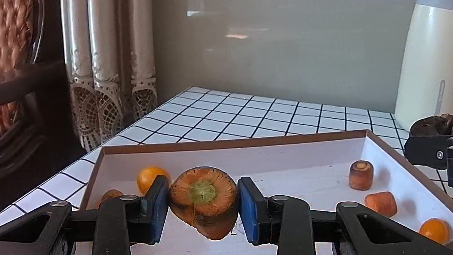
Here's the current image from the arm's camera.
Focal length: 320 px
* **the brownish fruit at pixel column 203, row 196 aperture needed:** 3.3 centimeters.
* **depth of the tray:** 37.8 centimeters.
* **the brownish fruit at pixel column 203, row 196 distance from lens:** 13.8 centimeters.
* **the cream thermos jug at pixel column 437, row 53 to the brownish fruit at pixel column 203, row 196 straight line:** 46.1 centimeters.
